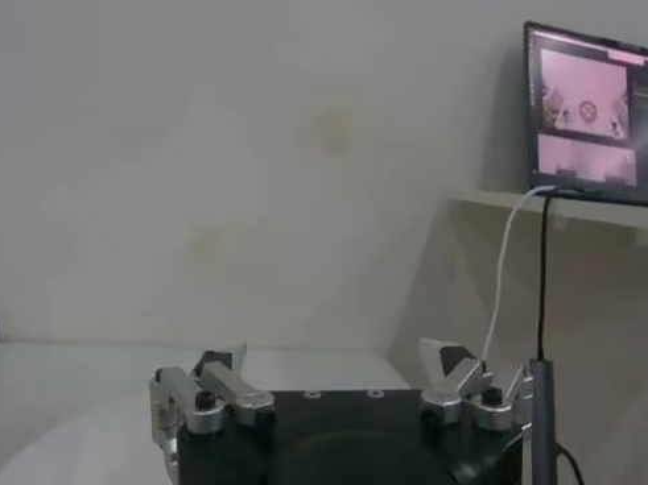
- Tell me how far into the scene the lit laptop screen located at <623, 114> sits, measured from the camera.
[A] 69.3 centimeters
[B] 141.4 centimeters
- A
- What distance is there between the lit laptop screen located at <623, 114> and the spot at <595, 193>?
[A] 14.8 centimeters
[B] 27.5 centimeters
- B
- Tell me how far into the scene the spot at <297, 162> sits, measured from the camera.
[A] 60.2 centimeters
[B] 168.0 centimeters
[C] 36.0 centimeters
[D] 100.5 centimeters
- A
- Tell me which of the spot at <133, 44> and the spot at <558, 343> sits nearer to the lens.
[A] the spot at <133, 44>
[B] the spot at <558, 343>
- A
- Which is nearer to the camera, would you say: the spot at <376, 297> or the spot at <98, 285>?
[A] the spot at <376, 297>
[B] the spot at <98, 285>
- B
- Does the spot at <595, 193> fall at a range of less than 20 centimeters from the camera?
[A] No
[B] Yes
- A
